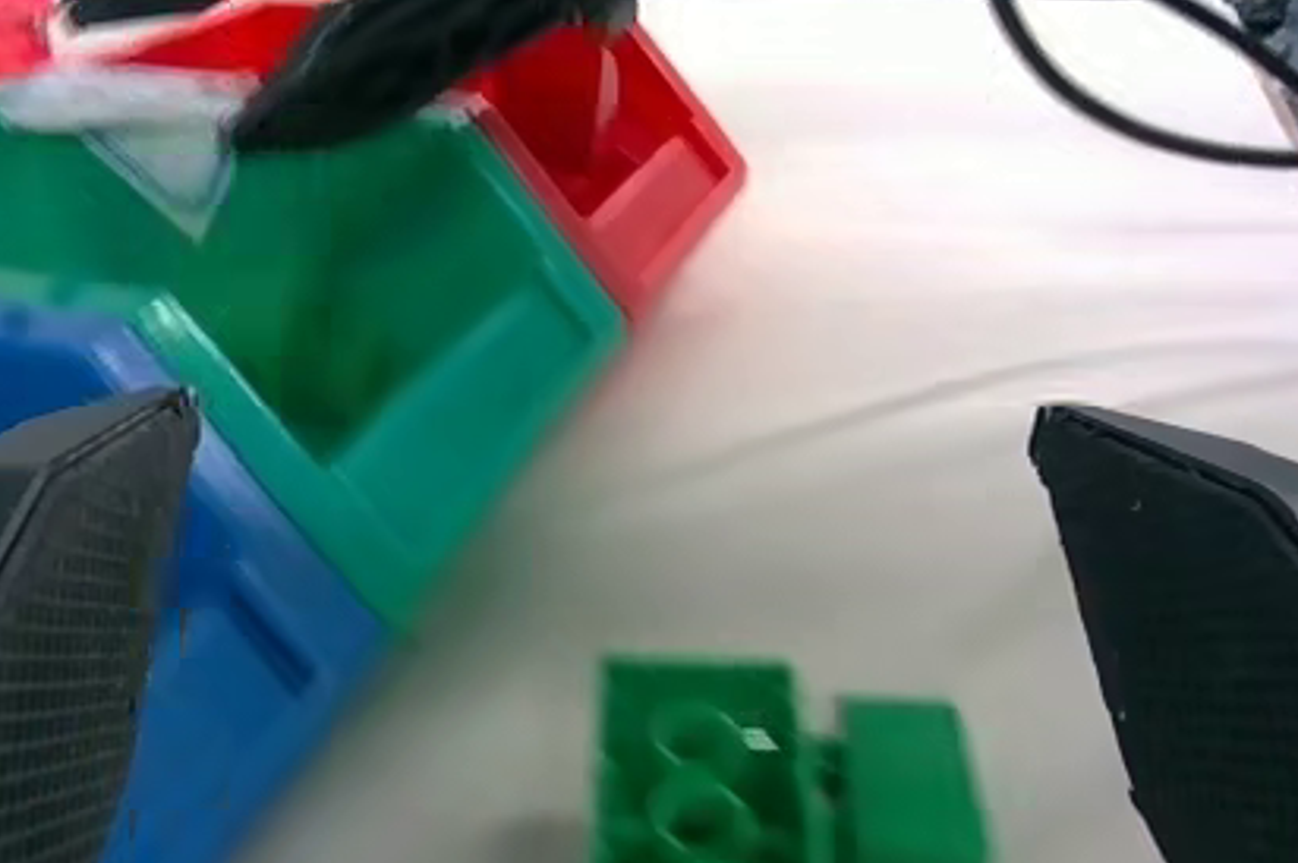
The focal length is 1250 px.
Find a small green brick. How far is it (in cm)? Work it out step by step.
Position in the image: (899, 773)
Endpoints: (836, 812), (981, 812)
Span in pixels = 981 - 836 = 145 px
Real span ≈ 2.0 cm
Distance from the camera = focal length · real span / span in pixels = 1250 · 2.0 / 145 = 17.2 cm
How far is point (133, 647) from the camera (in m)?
0.087
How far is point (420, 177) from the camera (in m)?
0.292
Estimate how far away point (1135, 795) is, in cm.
8.6
